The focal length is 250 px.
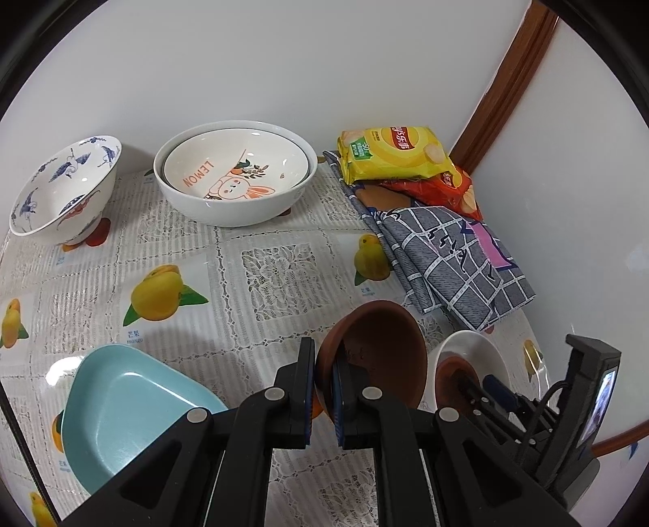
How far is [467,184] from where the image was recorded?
37.3cm

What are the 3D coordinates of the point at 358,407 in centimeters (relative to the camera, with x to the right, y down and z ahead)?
(1.2, 4.0, 7.2)

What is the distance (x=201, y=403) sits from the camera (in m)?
0.14

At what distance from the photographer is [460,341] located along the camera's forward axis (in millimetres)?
217

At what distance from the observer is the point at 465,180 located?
1.235 ft

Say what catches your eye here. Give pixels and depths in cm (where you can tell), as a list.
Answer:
- tablecloth (243, 251): 25.7 cm
- crane-patterned bowl (65, 187)
- nested white bowls (235, 174): 30.8 cm
- light blue dish (121, 405): 13.1 cm

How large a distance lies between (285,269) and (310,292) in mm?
36

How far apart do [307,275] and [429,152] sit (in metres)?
0.27

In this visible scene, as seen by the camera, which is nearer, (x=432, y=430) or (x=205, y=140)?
(x=432, y=430)

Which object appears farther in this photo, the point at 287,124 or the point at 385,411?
the point at 287,124

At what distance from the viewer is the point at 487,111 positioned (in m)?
0.38

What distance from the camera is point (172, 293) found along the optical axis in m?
0.21

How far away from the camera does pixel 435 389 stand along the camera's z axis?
20.4 centimetres

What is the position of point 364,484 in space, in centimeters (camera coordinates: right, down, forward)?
(4.0, 18.2, 16.8)

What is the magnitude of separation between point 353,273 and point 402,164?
7.46 inches

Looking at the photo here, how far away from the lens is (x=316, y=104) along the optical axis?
32.7cm

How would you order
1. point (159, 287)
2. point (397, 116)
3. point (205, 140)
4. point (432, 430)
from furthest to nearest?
point (397, 116), point (205, 140), point (159, 287), point (432, 430)

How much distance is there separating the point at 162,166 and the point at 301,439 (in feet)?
0.97
